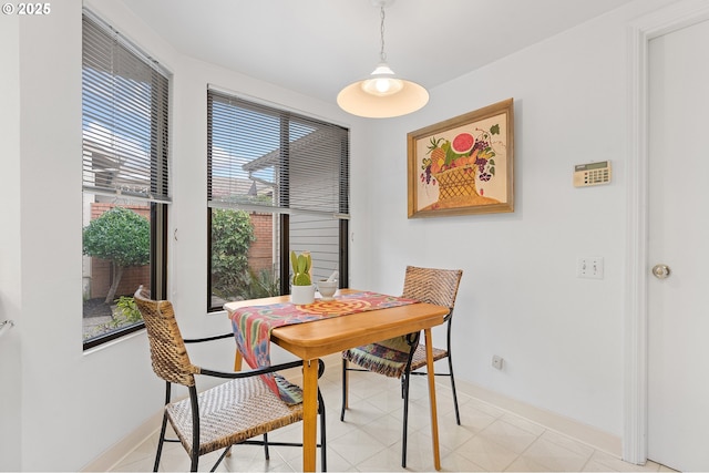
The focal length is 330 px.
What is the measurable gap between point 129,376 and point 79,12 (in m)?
1.85

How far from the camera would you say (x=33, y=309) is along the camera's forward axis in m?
1.32

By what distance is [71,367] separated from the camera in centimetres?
149

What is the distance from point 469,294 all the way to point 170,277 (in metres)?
2.15

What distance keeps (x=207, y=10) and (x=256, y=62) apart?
58 cm

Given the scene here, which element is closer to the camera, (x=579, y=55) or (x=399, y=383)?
(x=579, y=55)

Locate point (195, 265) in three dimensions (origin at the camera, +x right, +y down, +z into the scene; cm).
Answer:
(-115, 21, 238)

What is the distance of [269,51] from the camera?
7.41ft

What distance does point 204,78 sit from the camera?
7.94 feet

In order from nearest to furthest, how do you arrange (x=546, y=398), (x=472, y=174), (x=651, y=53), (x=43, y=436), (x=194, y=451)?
(x=194, y=451) → (x=43, y=436) → (x=651, y=53) → (x=546, y=398) → (x=472, y=174)

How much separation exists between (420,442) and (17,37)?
266 cm

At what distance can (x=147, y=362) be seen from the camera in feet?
6.63

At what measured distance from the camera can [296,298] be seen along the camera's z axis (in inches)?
71.1

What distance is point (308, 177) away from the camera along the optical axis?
3049 mm

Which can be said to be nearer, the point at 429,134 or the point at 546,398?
the point at 546,398

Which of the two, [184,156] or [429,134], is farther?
[429,134]

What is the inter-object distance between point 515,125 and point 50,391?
2898 millimetres

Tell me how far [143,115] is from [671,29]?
2.95m

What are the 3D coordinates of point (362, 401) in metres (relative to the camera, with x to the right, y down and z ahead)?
(0.06, 1.20, 2.40)

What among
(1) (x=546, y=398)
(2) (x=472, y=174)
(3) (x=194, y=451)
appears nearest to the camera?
(3) (x=194, y=451)

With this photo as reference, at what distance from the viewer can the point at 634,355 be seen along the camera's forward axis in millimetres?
1741

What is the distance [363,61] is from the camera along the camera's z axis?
7.77 ft

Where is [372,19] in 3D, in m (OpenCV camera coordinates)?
(0.10, -1.23, 1.88)
